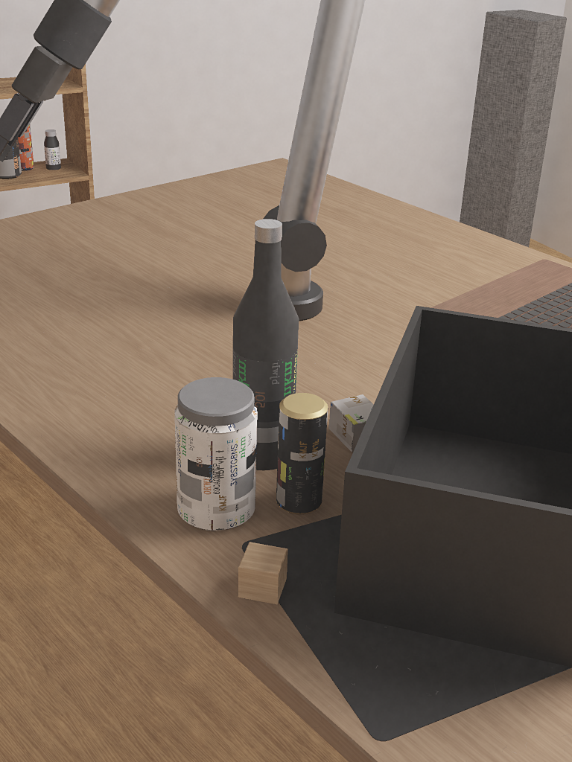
<question>what is distance of the can to the camera
(in centimetres)</question>
<answer>104.9</answer>
<question>Quick check: width of the can? (in centimetres)</question>
<answer>5.1</answer>
<question>How much length does the can have? (in centimetres)</question>
<answer>13.9</answer>
<question>Before I go further, how long is the jar? (in centimetres)</question>
<answer>16.8</answer>
